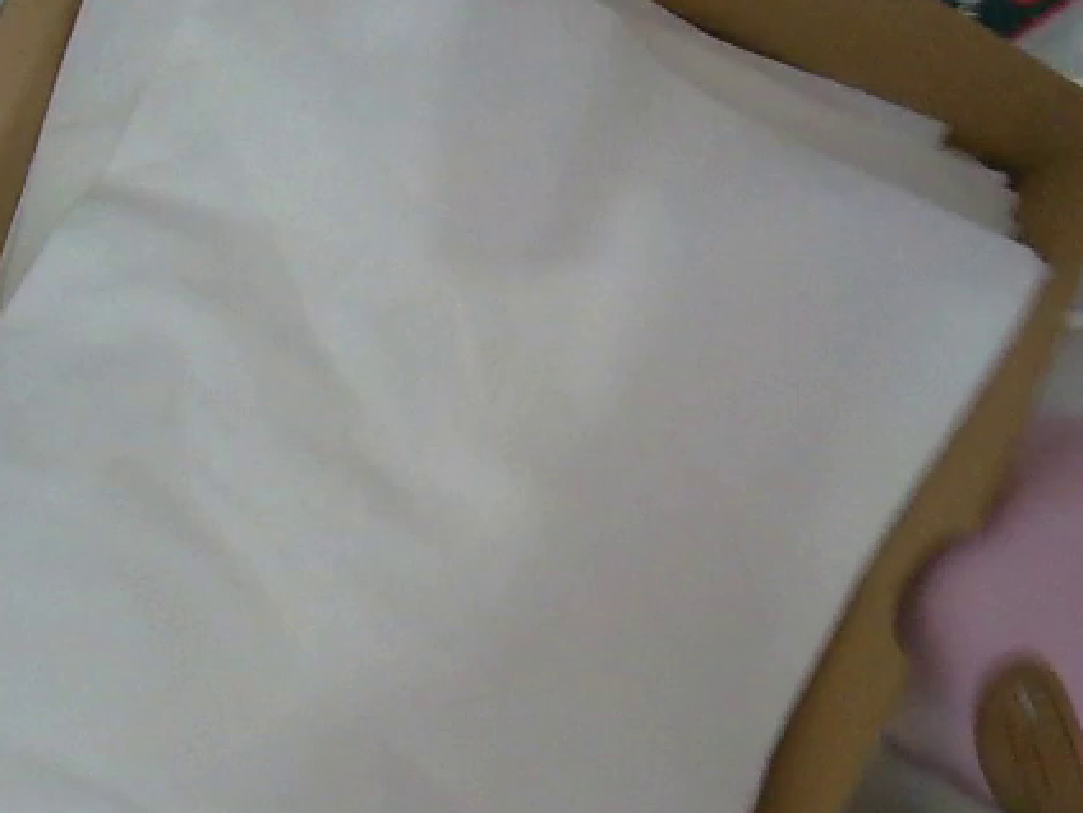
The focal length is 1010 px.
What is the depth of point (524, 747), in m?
0.22
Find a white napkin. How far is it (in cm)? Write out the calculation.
Position in the image: (376, 538)
Opposite edges: (20, 291), (806, 667)
Size in the image = √((806 - 20)² + (667 - 291)²) = 871 px
Actual size ≈ 19.3 cm
Depth = focal length × actual size / size in the image = 1010 × 19.3 / 871 = 22.4 cm
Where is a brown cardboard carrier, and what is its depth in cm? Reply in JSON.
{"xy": [800, 1], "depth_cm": 21.4}
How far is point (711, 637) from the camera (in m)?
0.24
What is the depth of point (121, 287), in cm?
21.0
